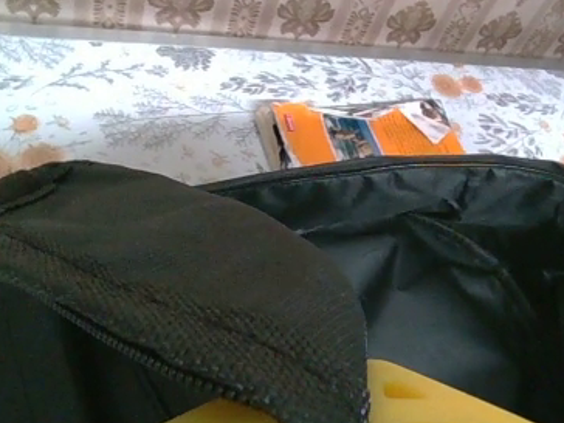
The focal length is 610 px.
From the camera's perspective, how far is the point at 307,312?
0.09 metres

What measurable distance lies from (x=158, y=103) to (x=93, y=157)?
89 millimetres

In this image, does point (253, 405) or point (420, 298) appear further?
point (420, 298)

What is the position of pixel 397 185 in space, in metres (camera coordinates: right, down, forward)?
(0.062, -0.014, 0.320)

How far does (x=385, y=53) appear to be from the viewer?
73.6cm

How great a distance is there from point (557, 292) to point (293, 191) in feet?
0.51

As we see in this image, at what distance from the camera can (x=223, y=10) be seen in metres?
0.66

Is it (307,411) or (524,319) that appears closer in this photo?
(307,411)

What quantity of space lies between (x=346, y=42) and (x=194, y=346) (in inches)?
27.46

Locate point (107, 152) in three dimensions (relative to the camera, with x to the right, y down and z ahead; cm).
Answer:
(-15.0, -5.2, 53.4)

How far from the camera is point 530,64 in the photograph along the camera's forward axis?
2.648ft

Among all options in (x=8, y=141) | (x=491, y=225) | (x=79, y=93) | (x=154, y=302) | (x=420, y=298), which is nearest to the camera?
(x=154, y=302)

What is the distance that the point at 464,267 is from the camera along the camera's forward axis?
0.35 m

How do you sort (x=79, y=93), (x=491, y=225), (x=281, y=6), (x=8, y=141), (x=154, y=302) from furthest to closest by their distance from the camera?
(x=281, y=6) → (x=79, y=93) → (x=8, y=141) → (x=491, y=225) → (x=154, y=302)

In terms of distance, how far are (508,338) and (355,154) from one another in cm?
29.5

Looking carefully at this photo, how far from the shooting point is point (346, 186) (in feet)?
1.05

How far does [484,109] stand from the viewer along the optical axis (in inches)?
27.96

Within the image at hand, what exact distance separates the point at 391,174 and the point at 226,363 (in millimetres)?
247

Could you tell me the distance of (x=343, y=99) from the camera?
2.137 feet

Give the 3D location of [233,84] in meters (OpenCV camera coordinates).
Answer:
(-0.049, -0.131, 0.620)

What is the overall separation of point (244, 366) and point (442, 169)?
251 millimetres

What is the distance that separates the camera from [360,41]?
0.74 metres

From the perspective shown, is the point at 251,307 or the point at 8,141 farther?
the point at 8,141
